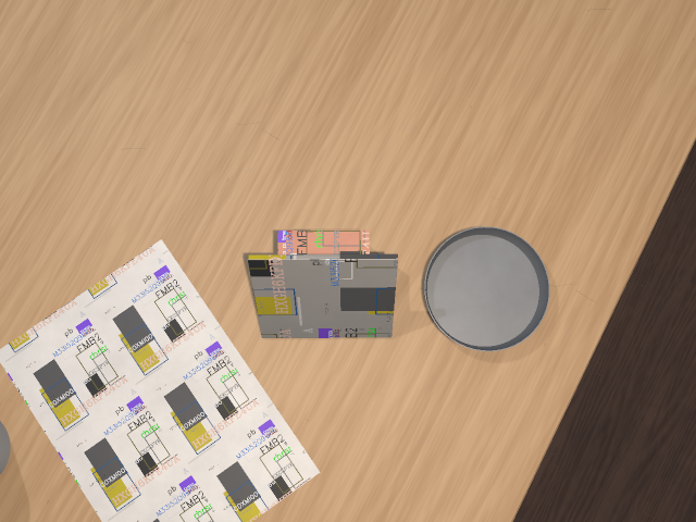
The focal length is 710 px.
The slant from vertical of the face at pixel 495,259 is 90 degrees.
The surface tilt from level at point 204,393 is 0 degrees.
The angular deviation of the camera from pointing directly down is 7 degrees.
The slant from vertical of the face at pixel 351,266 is 32 degrees.
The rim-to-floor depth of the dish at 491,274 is 0.021 meters.
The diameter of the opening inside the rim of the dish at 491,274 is 0.127 meters.
